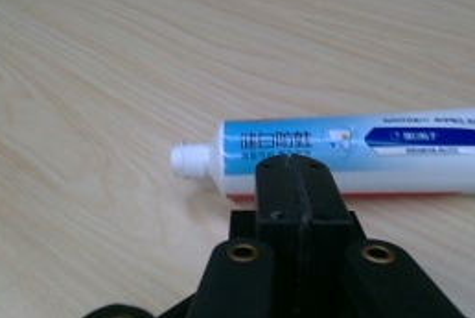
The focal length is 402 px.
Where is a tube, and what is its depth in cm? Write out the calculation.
Location: (411, 150)
Edges: (403, 113), (404, 193)
Size in pixels = √((404 − 403)² + (193 − 113)²) = 80 px
Real size ≈ 3.7 cm
Depth = focal length × real size ÷ size in pixels = 402 × 3.7 ÷ 80 = 18.6 cm
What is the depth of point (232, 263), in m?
0.069
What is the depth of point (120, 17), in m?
0.320
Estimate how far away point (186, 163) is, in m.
0.191
